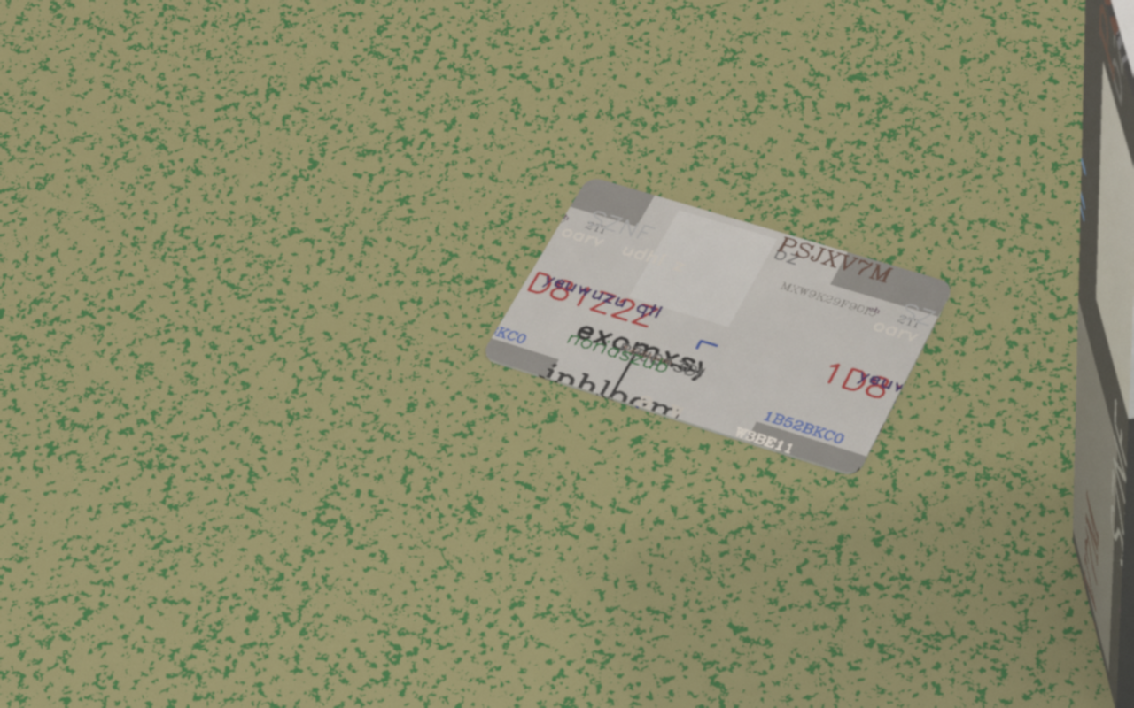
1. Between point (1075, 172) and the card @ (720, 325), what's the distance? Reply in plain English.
My estimate is 8.6 cm.
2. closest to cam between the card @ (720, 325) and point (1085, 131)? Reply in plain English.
I'd say point (1085, 131).
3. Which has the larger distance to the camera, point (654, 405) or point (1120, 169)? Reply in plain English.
The farther one is point (654, 405).
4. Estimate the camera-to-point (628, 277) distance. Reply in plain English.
Looks like 76.1 cm.
